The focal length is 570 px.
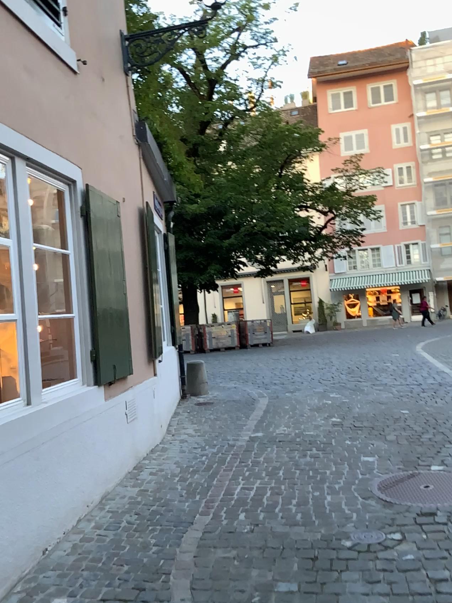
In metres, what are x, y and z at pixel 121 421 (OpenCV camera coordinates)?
(-0.84, 0.96, 4.59)

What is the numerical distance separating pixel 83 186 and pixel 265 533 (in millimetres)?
2690

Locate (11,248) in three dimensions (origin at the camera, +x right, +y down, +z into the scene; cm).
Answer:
(-125, -31, 330)

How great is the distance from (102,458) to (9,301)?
144 centimetres

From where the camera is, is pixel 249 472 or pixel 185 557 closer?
pixel 185 557

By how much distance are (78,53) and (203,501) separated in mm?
3428

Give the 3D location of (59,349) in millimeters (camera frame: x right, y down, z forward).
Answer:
(-1097, 314, 3758)

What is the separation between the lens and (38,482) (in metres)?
3.16

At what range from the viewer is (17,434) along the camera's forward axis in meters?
2.97

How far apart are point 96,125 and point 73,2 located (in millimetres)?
929

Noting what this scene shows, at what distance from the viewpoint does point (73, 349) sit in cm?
393

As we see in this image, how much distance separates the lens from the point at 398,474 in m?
4.02

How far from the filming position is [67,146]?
3.99m

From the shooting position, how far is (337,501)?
3674 millimetres

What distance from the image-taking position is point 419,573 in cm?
271

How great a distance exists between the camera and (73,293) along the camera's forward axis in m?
4.00

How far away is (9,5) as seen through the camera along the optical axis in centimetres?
323

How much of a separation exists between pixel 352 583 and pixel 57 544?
1660mm

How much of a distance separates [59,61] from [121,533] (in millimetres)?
3155
